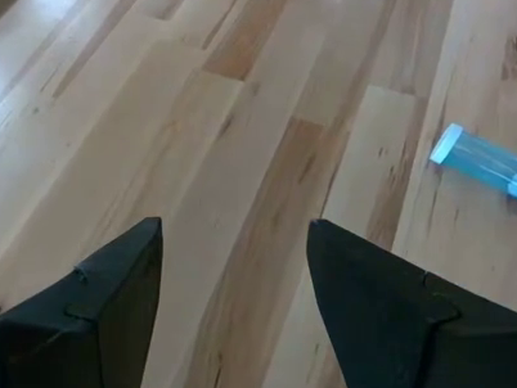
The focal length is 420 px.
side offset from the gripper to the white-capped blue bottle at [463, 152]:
Right: 15.0 cm.
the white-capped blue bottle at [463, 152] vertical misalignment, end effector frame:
Down: 2.4 cm.
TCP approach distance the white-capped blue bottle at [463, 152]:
14.9 cm.
